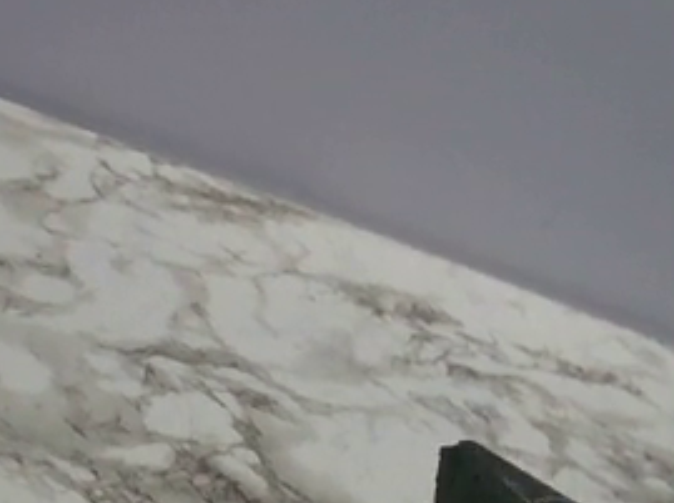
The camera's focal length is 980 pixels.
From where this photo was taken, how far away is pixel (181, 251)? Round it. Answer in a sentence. The depth is 67 centimeters.
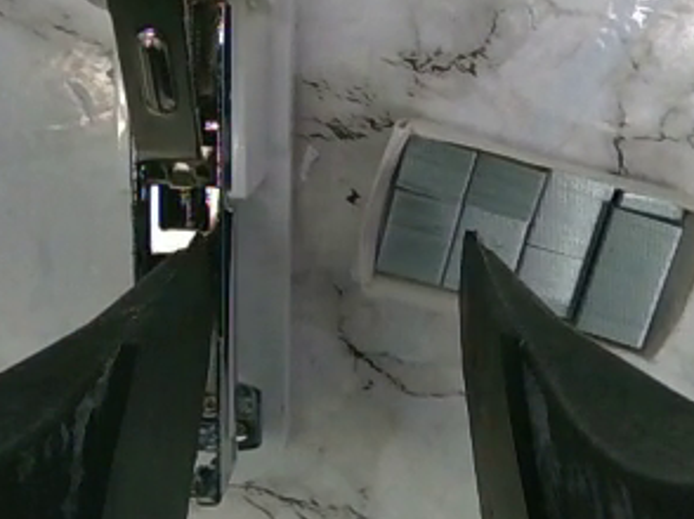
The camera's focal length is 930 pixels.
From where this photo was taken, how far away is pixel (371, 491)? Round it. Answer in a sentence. The depth is 19 centimeters.
